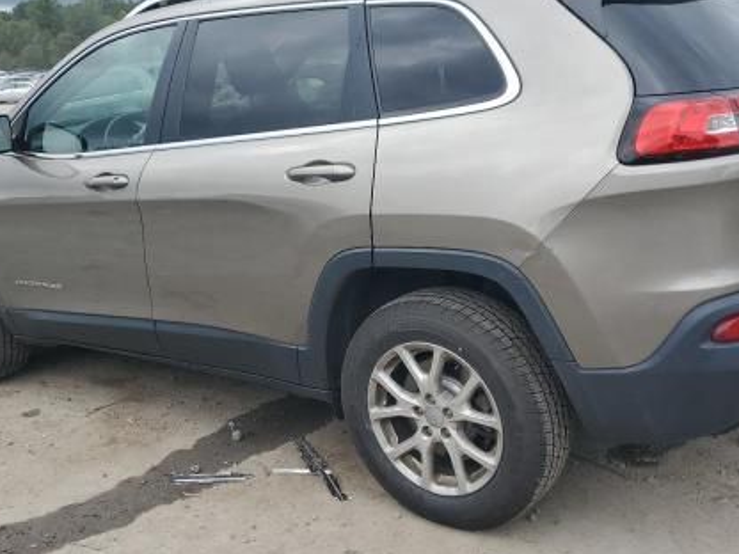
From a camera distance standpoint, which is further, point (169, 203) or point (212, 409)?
point (212, 409)

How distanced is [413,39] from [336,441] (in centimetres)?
169

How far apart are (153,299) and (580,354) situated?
1818 millimetres

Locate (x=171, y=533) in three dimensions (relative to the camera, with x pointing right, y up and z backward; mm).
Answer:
(-674, -872, -3241)

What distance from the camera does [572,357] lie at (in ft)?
8.96

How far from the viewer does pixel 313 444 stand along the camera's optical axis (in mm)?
3870

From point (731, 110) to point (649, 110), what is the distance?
8.7 inches

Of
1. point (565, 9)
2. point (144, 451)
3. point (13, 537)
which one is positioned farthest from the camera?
point (144, 451)

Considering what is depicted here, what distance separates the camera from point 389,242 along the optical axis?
2965 mm

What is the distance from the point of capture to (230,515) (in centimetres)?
334

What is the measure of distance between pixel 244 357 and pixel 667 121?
180 cm

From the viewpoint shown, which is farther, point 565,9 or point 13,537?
point 13,537

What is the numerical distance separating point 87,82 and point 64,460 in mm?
1605

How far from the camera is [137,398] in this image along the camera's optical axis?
4.50 meters

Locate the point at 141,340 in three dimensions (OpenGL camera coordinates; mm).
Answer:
(-948, -261, -3933)

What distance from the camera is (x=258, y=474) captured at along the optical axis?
143 inches

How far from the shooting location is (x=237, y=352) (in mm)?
3584

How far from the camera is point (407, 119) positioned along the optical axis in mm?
2975

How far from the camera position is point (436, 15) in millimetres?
3019

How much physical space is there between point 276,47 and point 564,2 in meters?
1.12

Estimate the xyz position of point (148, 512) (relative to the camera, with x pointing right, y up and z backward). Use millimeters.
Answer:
(-789, -838, -3396)

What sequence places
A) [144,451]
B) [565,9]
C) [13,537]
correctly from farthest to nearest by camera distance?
[144,451]
[13,537]
[565,9]

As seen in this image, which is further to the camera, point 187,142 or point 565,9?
point 187,142
